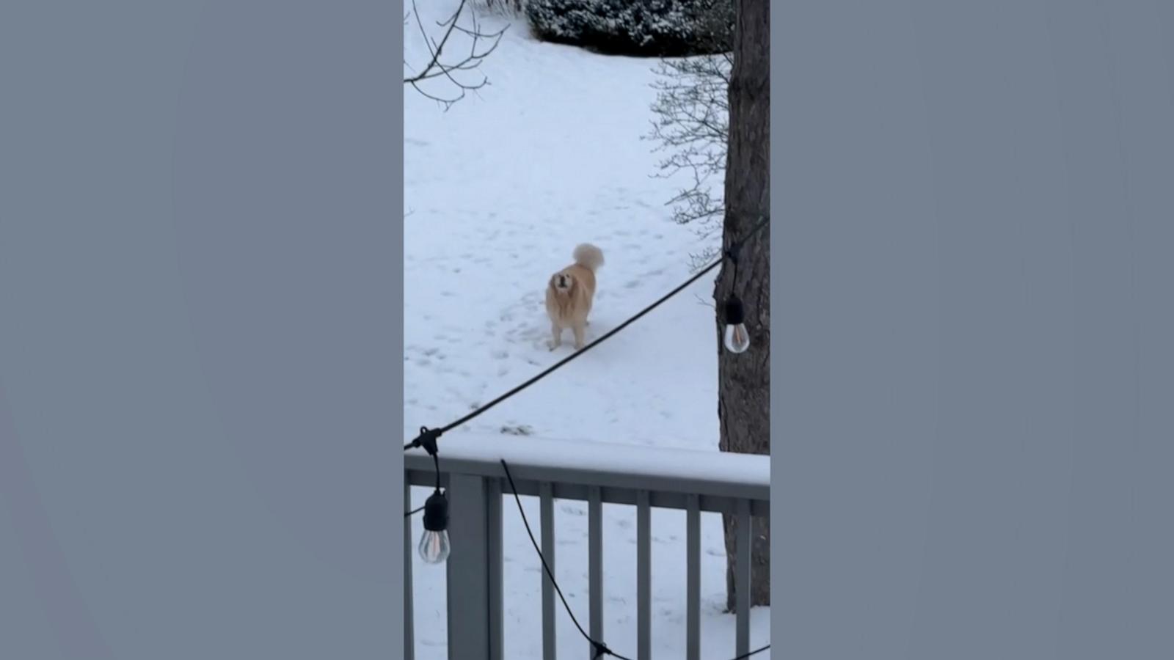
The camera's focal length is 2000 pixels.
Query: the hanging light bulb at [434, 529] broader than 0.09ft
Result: Yes.
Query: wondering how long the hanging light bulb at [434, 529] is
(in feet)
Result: 0.5ft.
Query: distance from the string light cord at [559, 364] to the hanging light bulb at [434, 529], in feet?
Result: 1.8ft.
